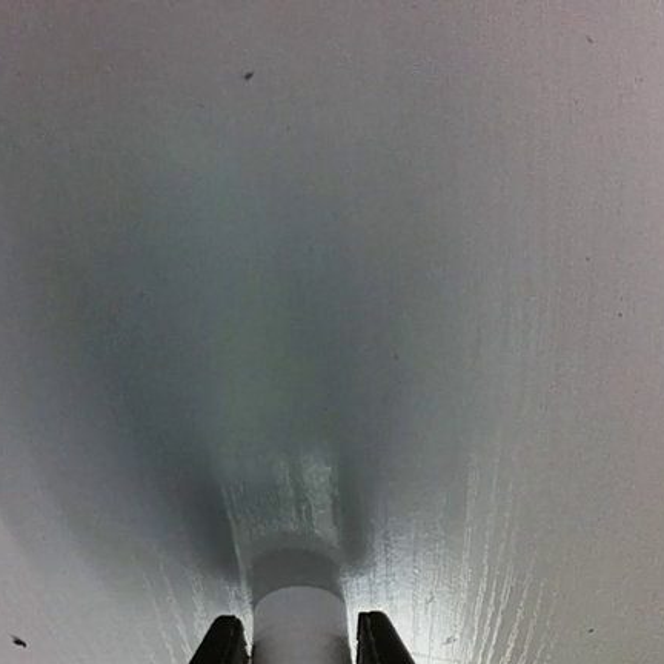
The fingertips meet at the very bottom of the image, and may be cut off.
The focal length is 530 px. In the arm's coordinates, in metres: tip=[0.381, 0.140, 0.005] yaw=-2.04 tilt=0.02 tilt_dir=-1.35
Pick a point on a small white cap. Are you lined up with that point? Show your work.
Small white cap: at (297, 615)
Going straight down, the gripper lands at: (300, 639)
Error right in the picture ≈ -0.001 m
Error up in the picture ≈ 0.012 m
Picture right, in the arm's axes = (cos(yaw), sin(yaw)) = (cos(-2.04), sin(-2.04)) = (-0.452, -0.892)
Picture up, in the arm's axes = (-sin(yaw), cos(yaw)) = (0.892, -0.452)
Move = error right × picture right + error up × picture up = -0.001 × (-0.452, -0.892) + 0.012 × (0.892, -0.452) = (0.011, -0.005) m
Goal = tip + move = (0.381, 0.140) + (0.011, -0.005) = (0.392, 0.135) m
Length of the move = √(0.011² + (-0.005)²) = 0.012 m
Lined up (within 0.02 m)? 0.012 < 0.02, so yes
